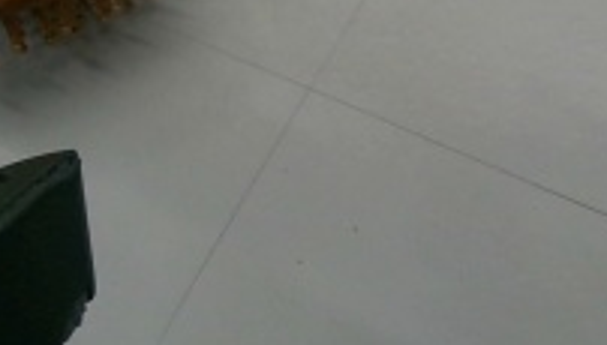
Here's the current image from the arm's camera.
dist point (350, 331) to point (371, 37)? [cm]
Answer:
9.6 centimeters
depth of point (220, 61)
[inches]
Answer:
8.8 inches
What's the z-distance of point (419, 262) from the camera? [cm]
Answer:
18.8 centimeters
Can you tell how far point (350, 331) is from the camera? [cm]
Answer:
18.5 centimeters
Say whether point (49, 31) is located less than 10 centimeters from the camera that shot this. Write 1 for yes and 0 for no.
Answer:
0
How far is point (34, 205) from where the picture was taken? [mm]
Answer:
79 millimeters
